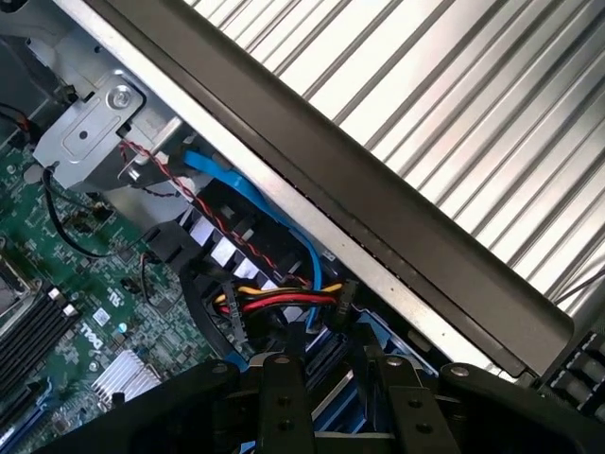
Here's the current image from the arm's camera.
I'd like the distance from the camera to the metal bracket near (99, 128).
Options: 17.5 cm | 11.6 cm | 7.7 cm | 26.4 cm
26.4 cm
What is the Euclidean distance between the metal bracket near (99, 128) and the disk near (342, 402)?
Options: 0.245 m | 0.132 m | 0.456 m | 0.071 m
0.245 m
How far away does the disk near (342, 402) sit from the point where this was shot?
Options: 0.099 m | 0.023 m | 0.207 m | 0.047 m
0.207 m
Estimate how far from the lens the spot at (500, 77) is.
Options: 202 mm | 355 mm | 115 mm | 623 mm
355 mm
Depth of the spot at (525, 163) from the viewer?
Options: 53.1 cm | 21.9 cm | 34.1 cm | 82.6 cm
34.1 cm
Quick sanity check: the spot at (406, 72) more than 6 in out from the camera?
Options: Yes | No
Yes
